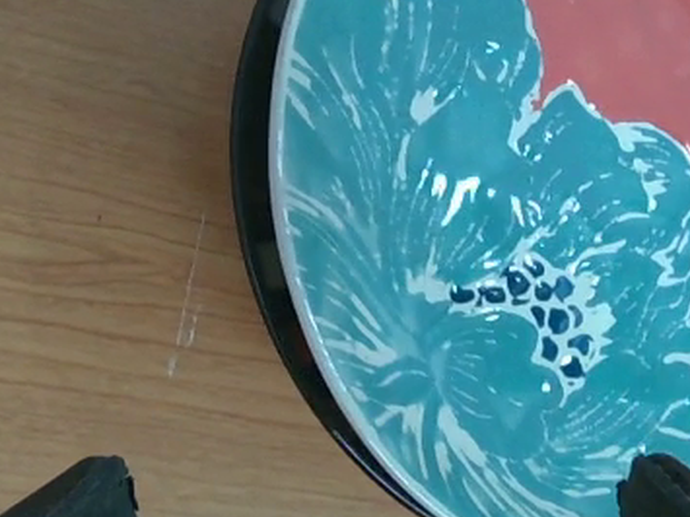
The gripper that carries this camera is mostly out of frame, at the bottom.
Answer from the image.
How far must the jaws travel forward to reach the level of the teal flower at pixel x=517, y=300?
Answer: Roughly 10.5 cm
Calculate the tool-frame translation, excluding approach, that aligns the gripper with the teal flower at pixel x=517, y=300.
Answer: 3.9 cm right, 3.2 cm down
